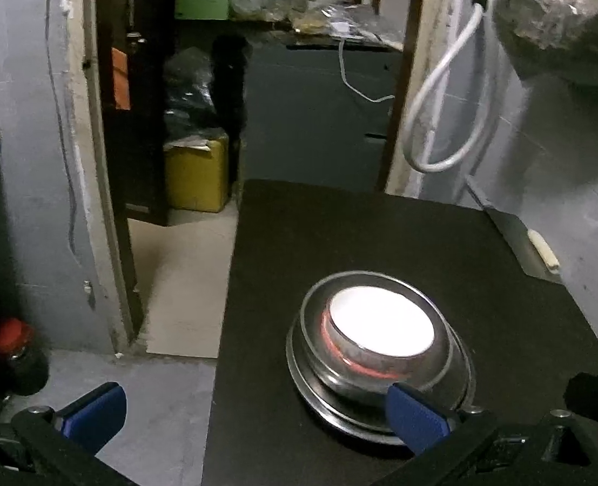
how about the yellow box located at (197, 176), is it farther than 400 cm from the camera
No.
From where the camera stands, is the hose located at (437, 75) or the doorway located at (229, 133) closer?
hose
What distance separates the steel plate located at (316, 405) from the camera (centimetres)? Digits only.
27.5
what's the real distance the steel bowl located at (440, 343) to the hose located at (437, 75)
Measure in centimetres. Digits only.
51.8
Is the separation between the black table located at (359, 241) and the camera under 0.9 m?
Yes.
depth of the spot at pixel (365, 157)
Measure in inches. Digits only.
49.9
